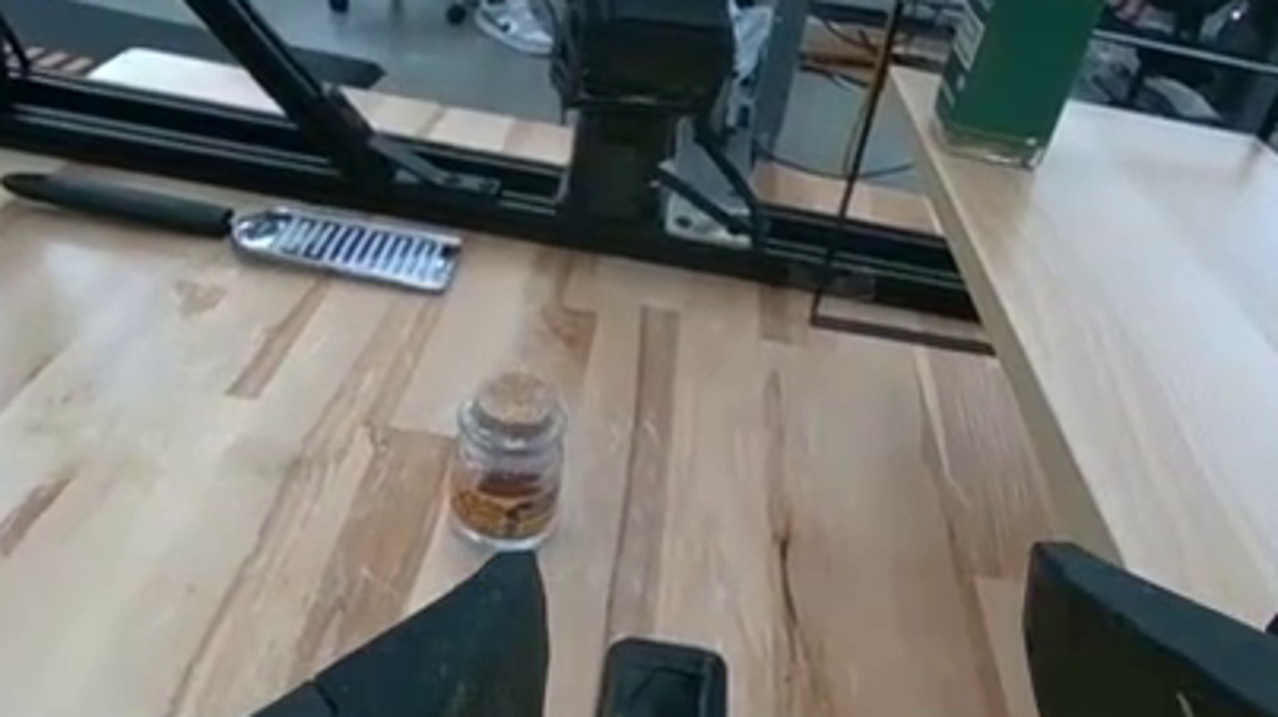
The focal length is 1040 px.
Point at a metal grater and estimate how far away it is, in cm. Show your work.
Location: (344, 245)
Endpoints: (232, 228), (454, 266)
Apparent size = sqrt((454 - 232)**2 + (266 - 228)**2) = 225 px
True size ~ 11.8 cm
Depth = focal length * true size / apparent size = 1040 * 11.8 / 225 = 54.5 cm
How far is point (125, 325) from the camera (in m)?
0.47
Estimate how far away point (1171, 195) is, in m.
0.43
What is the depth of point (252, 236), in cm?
54.4
